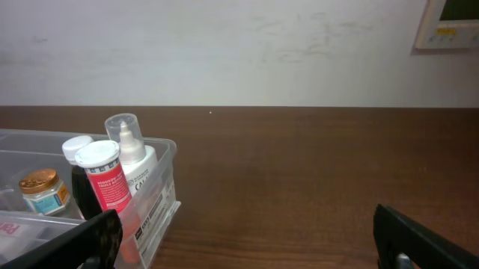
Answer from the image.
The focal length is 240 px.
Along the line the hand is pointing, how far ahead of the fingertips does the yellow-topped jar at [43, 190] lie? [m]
Close to 0.171 meters.
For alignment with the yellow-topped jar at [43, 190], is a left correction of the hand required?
Yes.
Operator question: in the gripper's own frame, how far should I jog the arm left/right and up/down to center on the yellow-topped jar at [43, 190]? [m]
It's 0.244 meters left and 0.119 meters down in the gripper's frame.
